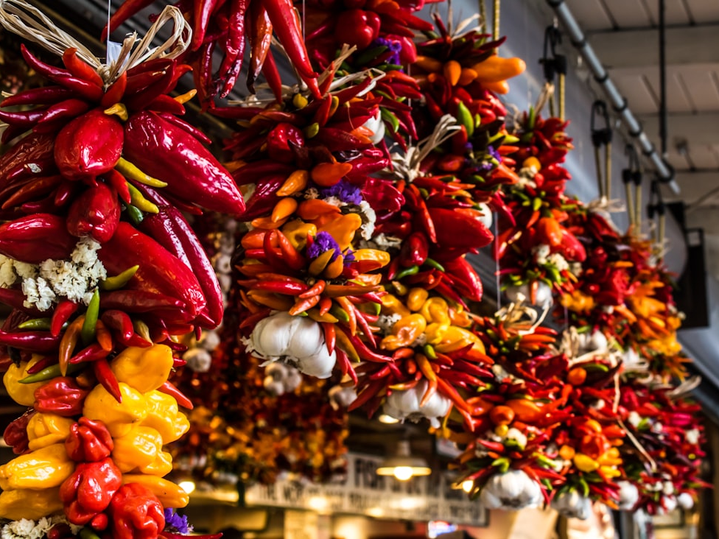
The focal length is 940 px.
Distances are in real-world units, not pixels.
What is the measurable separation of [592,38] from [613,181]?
0.86 meters

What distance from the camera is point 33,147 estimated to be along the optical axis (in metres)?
1.01

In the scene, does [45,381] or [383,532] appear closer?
[45,381]

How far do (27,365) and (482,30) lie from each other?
152 cm

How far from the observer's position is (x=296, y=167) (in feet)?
4.66

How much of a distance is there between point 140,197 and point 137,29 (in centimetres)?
80

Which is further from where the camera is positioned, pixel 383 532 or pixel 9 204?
pixel 383 532

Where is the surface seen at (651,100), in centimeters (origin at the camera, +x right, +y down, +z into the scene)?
(192, -111, 620)

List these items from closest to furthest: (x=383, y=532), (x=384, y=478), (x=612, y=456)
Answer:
(x=612, y=456) → (x=384, y=478) → (x=383, y=532)

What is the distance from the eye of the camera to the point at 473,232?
165cm

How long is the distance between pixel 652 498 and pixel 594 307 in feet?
2.72

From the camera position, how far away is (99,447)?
3.02 ft

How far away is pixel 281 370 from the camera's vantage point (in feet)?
11.2

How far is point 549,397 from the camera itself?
7.42ft

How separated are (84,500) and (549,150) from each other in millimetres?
1856

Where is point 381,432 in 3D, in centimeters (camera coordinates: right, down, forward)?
(15, 111, 640)

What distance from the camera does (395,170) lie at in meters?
1.70

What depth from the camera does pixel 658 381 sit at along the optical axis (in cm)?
335

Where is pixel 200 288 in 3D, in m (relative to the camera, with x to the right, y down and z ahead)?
(-0.18, 0.02, 1.04)

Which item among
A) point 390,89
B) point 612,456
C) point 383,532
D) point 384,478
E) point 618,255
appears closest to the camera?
point 390,89

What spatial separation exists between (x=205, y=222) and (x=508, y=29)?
4.72 ft

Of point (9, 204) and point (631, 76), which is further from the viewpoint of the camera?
point (631, 76)

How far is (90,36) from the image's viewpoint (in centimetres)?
171
